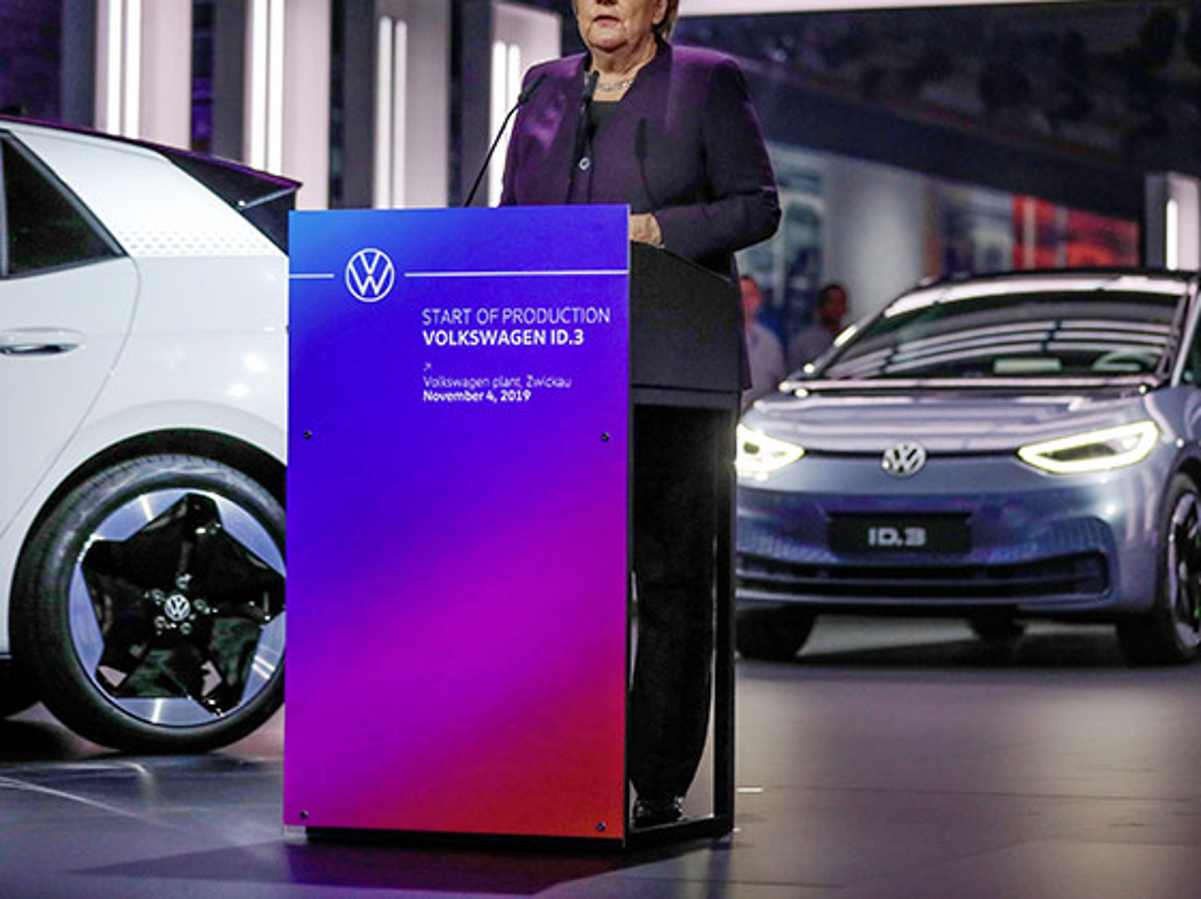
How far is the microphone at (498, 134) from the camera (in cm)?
573.8
